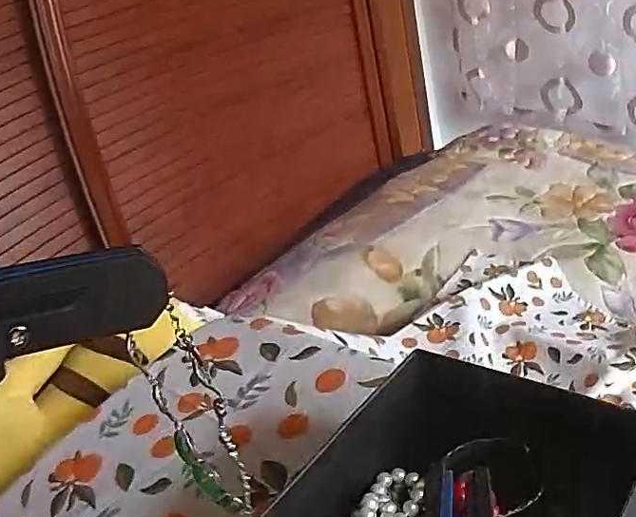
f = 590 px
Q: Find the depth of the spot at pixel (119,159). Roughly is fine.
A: It's about 912mm away.
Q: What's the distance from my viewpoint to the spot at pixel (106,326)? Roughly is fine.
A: Looks like 134mm.
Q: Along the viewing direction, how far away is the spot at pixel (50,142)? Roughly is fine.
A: Close to 850mm.
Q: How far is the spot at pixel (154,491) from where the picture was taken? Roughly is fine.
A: Looks like 328mm.
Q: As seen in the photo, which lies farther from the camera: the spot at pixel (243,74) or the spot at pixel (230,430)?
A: The spot at pixel (243,74) is deeper.
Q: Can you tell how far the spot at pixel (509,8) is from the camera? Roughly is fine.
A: Estimated at 1933mm.
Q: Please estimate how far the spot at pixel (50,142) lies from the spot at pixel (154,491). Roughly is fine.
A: Best guess: 696mm.
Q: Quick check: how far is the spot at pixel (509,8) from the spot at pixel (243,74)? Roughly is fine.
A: Straight line: 1317mm.
